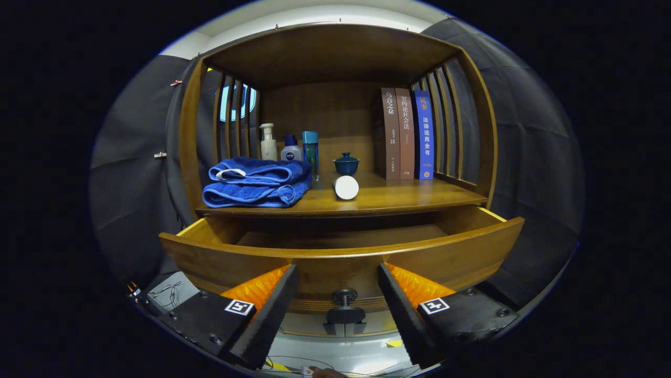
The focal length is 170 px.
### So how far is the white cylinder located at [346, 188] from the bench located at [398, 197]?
3.5 inches

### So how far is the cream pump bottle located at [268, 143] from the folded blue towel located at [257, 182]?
8.9 inches

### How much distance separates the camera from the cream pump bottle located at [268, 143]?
16.1 inches

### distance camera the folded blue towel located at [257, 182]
9.4 inches

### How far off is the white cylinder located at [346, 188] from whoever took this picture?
10.4 inches

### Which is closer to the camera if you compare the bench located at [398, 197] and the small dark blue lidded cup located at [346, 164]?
the bench

